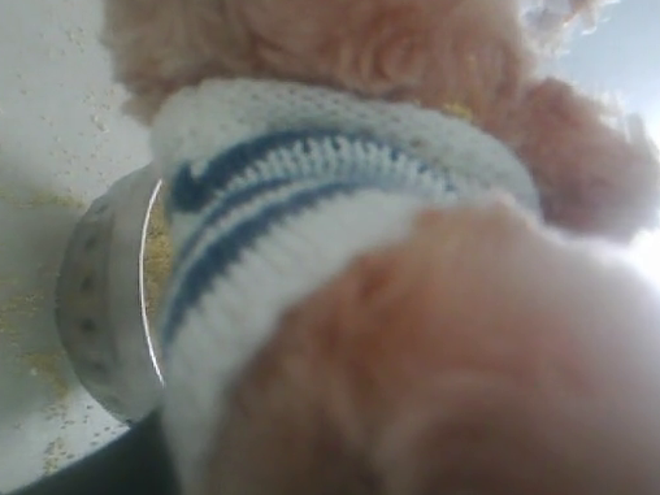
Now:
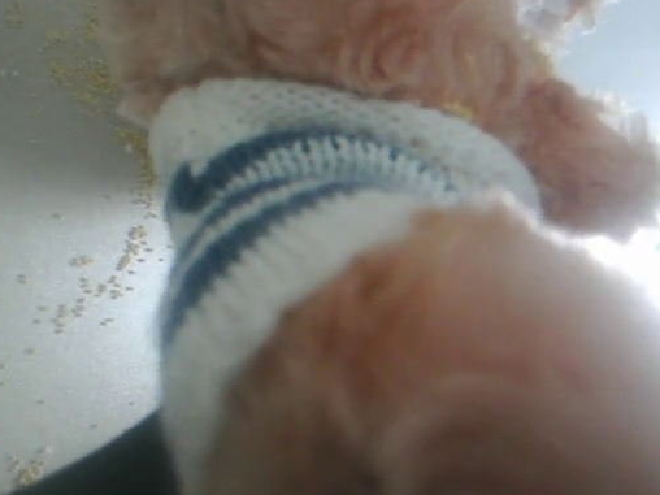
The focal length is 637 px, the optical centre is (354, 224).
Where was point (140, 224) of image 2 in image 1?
[57, 436]
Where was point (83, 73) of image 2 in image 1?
out of view
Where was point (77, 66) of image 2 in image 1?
out of view
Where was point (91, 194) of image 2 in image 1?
out of view
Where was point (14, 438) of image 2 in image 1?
out of view
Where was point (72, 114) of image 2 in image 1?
out of view
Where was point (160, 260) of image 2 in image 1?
hidden
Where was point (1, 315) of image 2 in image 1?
out of view
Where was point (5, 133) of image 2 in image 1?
out of view
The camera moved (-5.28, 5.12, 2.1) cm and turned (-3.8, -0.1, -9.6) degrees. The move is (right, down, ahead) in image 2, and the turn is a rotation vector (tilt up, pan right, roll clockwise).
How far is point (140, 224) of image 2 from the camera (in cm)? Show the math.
Same point in image 1: (57, 436)
Lens distortion: small
Without the rotation = (57, 436) rotated by (3.8, 0.1, 9.6) degrees = (36, 339)
Shift in y = 339 - 224 = 115 px
Pixels from centre = 339 - 224 = 115 px
Depth = (focal length * move down - pixels from centre * move ahead) / shift = (637 * 5.12 - 115 * 2.1) / 115 = (3261.44 - 241.5) / 115 = 3019.94 / 115 = 26.3 cm
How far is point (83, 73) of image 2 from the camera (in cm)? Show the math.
Same point in image 1: out of view, so can't triangulate
Depth by eye ~ 23.2 cm
